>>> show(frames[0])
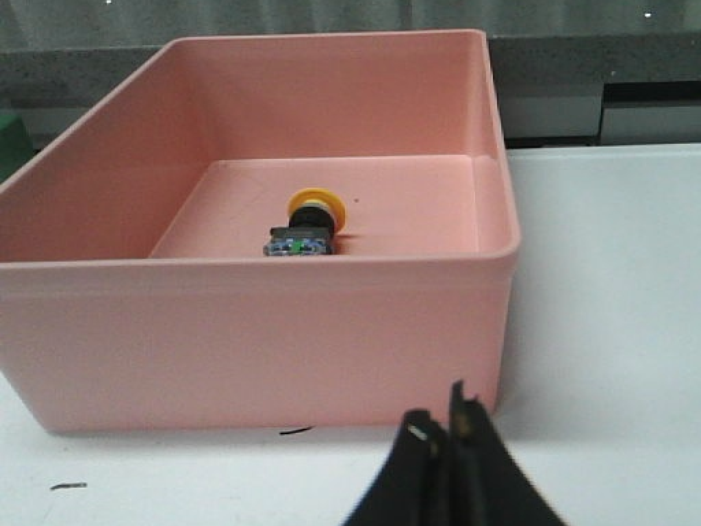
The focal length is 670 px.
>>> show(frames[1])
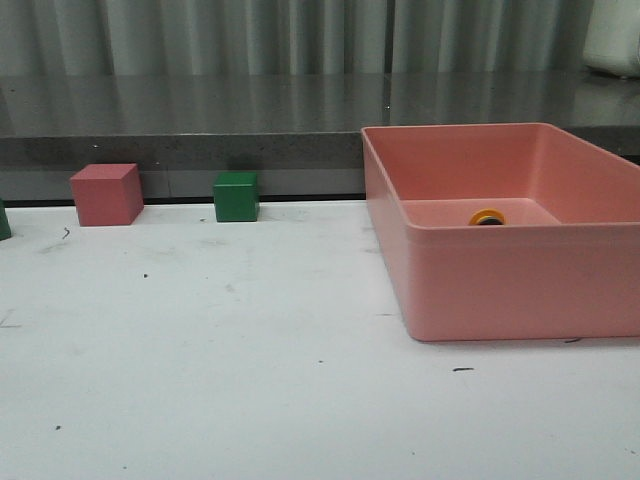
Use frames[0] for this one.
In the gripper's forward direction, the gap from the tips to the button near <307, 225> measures 0.307 m.
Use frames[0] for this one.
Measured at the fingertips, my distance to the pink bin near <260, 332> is 0.182 m.
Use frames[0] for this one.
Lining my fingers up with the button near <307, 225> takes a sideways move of 0.084 m to the left.
